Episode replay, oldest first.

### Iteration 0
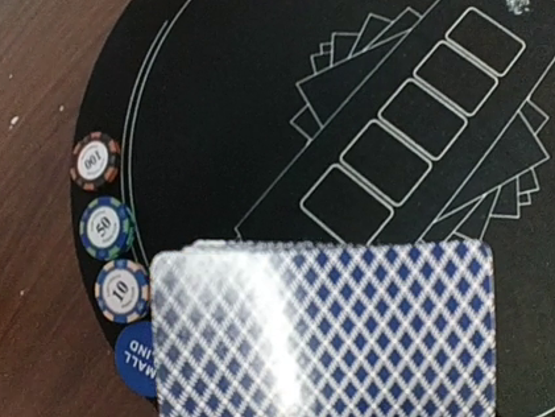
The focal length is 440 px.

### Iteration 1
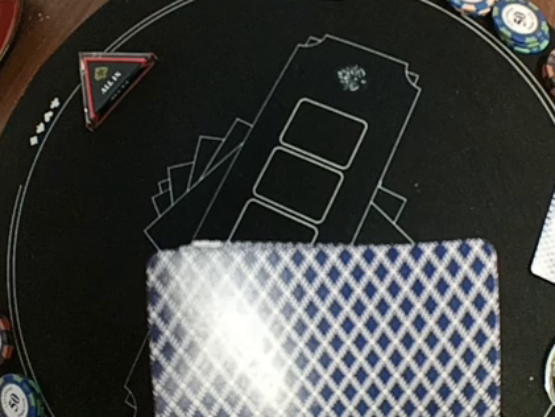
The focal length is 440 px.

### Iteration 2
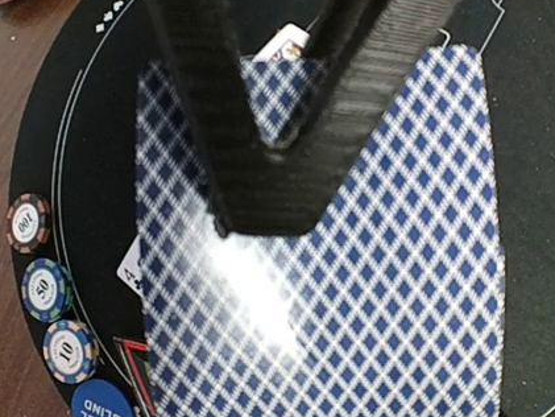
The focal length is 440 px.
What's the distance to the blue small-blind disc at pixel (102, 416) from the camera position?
242 mm
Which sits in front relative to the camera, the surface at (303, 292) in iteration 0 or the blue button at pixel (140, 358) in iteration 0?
The surface at (303, 292) in iteration 0
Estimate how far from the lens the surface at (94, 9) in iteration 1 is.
330 mm
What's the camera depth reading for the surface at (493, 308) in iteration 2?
67 mm
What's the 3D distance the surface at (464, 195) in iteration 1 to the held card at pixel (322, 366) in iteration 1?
201 mm
